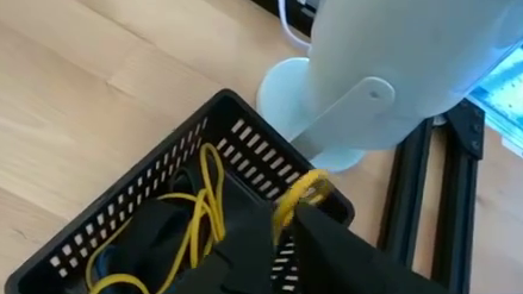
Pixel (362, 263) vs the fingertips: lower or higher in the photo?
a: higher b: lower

b: lower

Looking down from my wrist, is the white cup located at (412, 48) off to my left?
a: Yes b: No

b: No

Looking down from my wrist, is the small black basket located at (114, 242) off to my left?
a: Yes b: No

a: Yes

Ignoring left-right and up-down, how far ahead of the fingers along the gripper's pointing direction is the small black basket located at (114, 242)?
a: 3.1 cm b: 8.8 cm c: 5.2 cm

b: 8.8 cm

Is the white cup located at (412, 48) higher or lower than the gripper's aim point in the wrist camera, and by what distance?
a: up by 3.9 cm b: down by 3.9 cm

a: up by 3.9 cm

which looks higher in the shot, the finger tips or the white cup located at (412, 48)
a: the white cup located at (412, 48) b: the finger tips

a: the white cup located at (412, 48)

